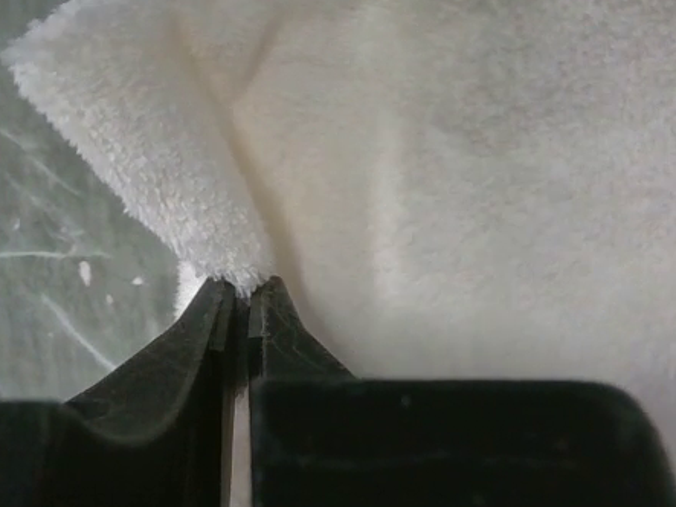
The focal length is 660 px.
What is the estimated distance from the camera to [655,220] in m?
0.12

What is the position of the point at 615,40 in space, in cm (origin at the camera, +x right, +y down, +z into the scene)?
(4.7, -3.6, 11.5)

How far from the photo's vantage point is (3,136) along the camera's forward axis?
0.25 m

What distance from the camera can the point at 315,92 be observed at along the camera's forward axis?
0.15 metres

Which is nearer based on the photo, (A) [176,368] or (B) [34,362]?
(A) [176,368]

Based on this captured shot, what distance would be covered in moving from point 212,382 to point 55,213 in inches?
6.97

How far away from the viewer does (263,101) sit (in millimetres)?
157

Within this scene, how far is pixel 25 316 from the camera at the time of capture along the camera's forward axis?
258 millimetres

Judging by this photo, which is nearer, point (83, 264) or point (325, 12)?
point (325, 12)

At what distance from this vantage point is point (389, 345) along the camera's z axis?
15.2 cm

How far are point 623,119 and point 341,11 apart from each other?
0.207 feet

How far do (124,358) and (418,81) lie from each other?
14.5 centimetres

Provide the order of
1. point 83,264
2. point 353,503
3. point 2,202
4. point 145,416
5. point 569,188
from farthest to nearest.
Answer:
1. point 2,202
2. point 83,264
3. point 569,188
4. point 145,416
5. point 353,503

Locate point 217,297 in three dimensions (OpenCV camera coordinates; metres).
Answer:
(-0.023, 0.008, 0.122)

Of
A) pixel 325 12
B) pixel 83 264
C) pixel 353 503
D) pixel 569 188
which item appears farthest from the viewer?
pixel 83 264

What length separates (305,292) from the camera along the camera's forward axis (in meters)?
0.16

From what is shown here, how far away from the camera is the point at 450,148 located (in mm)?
137

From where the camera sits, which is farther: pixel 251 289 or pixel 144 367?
pixel 251 289

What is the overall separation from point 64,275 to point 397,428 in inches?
9.04

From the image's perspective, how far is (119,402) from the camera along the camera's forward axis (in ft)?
0.25

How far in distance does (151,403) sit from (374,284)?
0.08m

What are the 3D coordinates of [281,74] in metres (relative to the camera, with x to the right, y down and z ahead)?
(-0.014, -0.042, 0.154)
